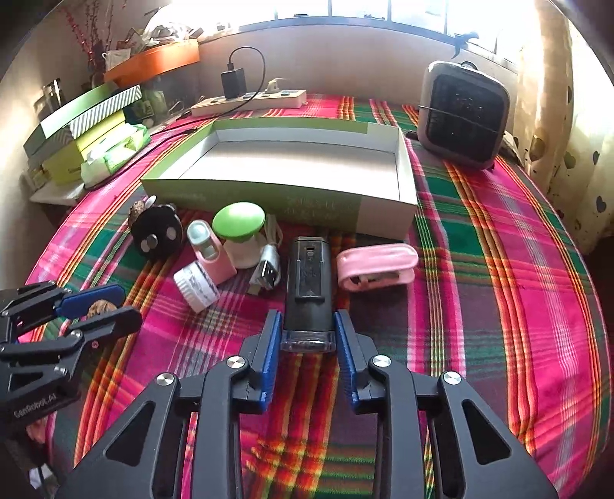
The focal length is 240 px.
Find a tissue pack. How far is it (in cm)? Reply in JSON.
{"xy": [115, 154], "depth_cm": 26.2}
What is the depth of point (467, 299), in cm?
13.0
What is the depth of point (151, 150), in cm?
30.4
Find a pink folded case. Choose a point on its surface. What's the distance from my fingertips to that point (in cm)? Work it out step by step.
Where the fingertips would meet: pixel (307, 322), depth ≈ 12.9 cm
Pink folded case: pixel (377, 267), depth ≈ 12.3 cm
Ahead = object depth - fingertip depth = 12.3 - 12.9 = -0.6 cm
Right of the fingertips ≈ 3.8 cm
Down from the fingertips ≈ -3.1 cm
Straight-line distance = √(ahead² + right² + down²) = √((-0.6)² + 3.8² + (-3.1)²) = 4.9 cm
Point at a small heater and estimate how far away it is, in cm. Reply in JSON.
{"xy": [462, 115], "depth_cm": 19.5}
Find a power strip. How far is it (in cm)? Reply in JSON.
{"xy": [252, 105], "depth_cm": 39.1}
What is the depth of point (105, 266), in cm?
16.0
